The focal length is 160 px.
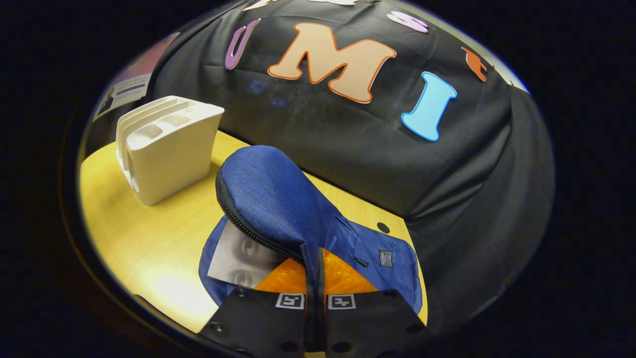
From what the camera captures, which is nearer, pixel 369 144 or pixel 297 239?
pixel 297 239

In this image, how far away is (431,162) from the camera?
50.1cm

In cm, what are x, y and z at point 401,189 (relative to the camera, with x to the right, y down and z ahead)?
(33.4, 2.8, 58.0)

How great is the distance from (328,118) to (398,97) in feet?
0.88

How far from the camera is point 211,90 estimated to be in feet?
1.56

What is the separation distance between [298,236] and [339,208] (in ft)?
1.30

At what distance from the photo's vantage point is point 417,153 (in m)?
0.50

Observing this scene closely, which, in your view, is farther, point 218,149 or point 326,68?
point 218,149

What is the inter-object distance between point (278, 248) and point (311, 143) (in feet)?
1.67

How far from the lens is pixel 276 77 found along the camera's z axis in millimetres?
431

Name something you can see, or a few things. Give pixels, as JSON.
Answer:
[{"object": "grey book", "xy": [238, 253]}, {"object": "yellow table", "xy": [144, 238]}, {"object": "bookshelf", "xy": [166, 146]}]

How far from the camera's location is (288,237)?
0.10m

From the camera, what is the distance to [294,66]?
0.40m

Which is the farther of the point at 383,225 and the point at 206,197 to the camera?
the point at 383,225

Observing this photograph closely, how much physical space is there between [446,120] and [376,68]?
334mm

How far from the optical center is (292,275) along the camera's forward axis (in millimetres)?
92

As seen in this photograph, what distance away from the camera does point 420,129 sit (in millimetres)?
458

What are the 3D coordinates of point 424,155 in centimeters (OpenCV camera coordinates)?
(40.0, -11.9, 49.8)
